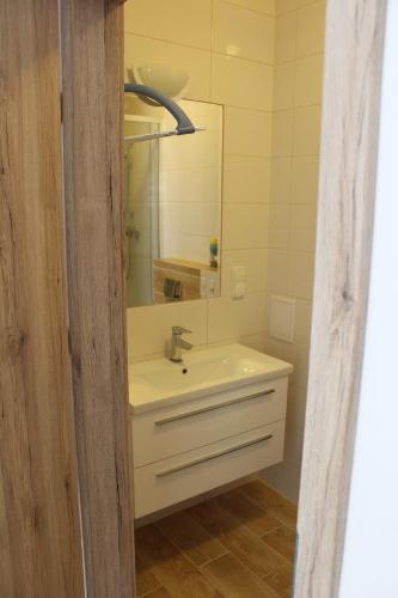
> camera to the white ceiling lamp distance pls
Around 2.71 metres.
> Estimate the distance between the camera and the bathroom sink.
Around 2.93 metres.
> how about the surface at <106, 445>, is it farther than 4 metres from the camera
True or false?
False.
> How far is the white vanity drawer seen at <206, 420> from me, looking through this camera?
Around 2.67 metres.
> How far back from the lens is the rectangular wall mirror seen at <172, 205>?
Around 2.91 metres.
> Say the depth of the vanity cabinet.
Around 2.69 metres.
